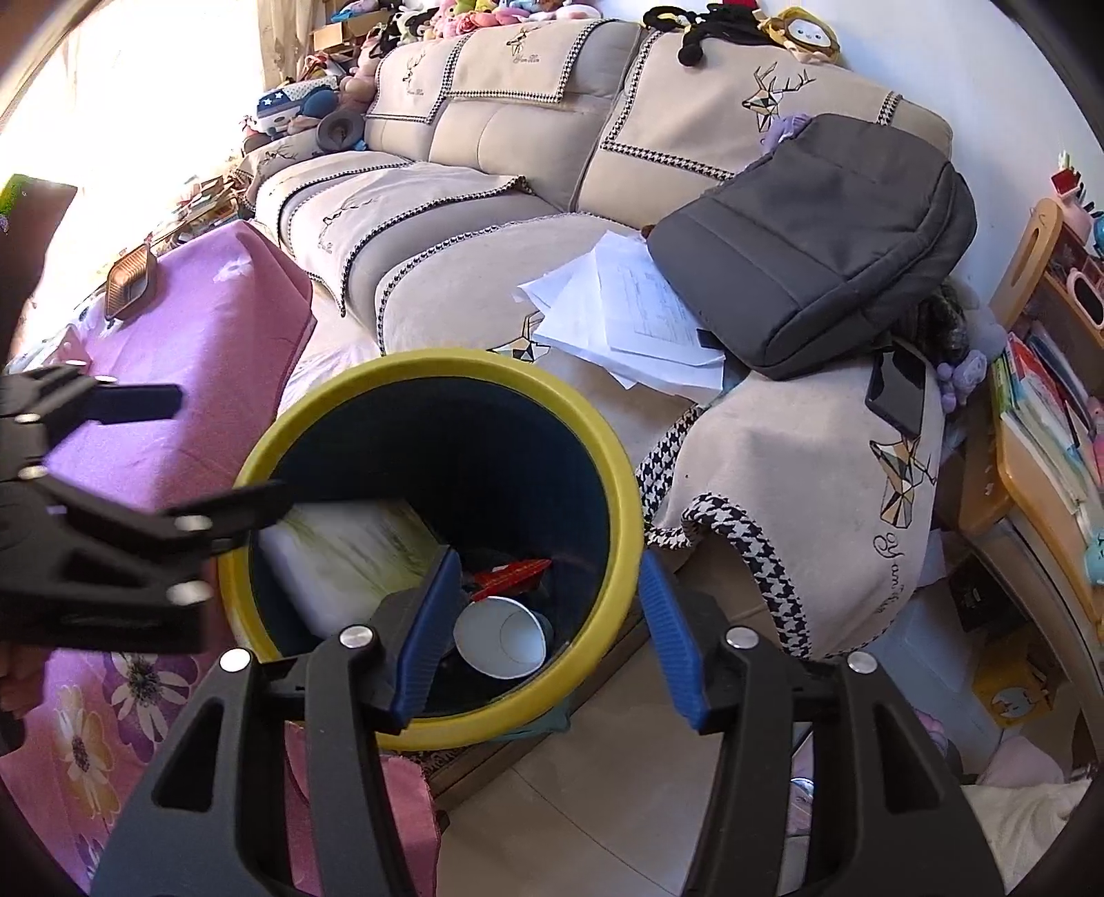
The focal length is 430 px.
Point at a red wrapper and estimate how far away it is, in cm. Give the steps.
Location: (510, 575)
Endpoints: (472, 585), (544, 572)
Apparent size = sqrt((544 - 472)^2 + (585 - 572)^2) = 73 px
Actual size: about 6.2 cm
Distance = focal length * actual size / apparent size = 430 * 6.2 / 73 = 36.5 cm
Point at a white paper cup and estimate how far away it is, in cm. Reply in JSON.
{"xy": [500, 639], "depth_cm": 30.3}
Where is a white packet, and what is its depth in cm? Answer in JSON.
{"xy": [345, 553], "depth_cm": 23.2}
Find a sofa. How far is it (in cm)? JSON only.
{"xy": [483, 139], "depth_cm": 102.6}
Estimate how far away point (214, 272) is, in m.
0.269
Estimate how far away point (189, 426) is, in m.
0.179
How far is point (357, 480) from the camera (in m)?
0.286
